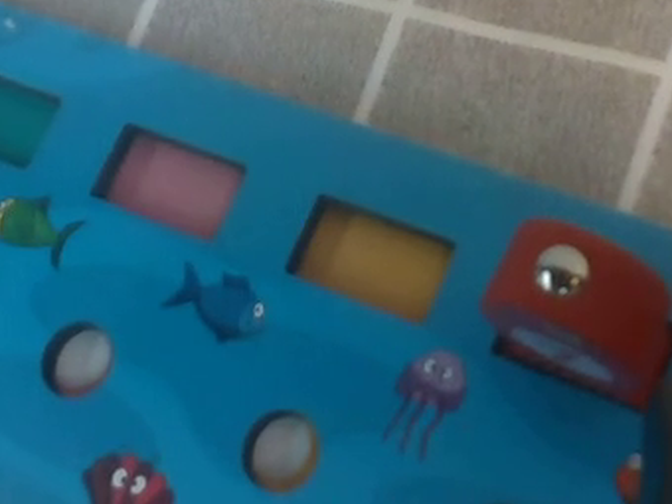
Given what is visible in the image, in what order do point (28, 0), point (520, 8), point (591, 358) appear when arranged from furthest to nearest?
point (28, 0), point (520, 8), point (591, 358)

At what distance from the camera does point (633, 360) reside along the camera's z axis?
5.89 inches

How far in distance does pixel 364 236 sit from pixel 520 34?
0.04 m

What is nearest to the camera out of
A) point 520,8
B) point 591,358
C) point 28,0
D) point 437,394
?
point 591,358

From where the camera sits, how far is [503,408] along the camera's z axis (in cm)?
17.4

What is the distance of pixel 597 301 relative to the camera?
145mm

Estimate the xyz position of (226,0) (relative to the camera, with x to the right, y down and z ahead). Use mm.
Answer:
(-20, -45, 216)

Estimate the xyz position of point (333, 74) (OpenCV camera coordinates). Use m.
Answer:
(-0.001, -0.031, 0.206)

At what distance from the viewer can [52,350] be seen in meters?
0.20

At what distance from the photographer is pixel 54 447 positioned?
0.631ft

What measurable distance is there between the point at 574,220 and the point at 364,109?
43 millimetres

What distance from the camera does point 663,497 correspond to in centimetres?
8.8

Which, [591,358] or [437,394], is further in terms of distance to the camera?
[437,394]

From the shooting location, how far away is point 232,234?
19.4 cm

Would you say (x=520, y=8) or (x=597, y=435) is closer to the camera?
(x=597, y=435)

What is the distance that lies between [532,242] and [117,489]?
0.260 feet

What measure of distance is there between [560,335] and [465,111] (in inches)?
2.37

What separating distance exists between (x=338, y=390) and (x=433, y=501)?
22 mm

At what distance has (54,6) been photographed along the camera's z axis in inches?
8.89

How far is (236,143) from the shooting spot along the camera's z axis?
0.653ft

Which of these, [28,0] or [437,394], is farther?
[28,0]

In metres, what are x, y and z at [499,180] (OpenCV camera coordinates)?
(0.025, -0.011, 0.185)
